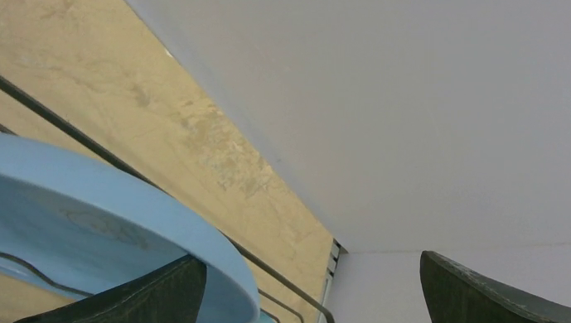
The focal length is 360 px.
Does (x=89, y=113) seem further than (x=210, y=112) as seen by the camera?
No

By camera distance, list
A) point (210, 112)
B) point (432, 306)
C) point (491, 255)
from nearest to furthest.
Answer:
point (432, 306) → point (210, 112) → point (491, 255)

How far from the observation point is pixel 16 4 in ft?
0.994

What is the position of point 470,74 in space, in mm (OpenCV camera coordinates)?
(183, -87, 341)

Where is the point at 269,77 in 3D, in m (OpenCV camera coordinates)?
(-0.017, -0.096, 0.418)

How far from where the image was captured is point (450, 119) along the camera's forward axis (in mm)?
388

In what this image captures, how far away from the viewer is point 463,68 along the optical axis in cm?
33.8

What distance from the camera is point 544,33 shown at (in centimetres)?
29.2

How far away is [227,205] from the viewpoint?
17.64 inches

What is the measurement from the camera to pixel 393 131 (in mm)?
425

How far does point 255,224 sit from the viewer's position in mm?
484

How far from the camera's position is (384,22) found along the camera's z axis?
329 mm

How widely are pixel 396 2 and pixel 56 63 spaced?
29.6 centimetres

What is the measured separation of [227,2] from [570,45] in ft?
1.047

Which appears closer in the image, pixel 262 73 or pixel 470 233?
pixel 262 73

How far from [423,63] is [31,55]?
34.2cm

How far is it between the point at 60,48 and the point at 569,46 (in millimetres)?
442

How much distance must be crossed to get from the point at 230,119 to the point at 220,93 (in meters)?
0.041

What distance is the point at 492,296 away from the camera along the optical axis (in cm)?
8.2

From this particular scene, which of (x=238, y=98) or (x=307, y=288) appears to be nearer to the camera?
(x=238, y=98)

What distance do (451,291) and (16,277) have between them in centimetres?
29.5

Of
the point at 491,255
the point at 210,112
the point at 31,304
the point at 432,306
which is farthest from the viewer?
the point at 491,255

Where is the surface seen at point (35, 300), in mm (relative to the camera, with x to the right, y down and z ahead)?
(-183, 102, 277)
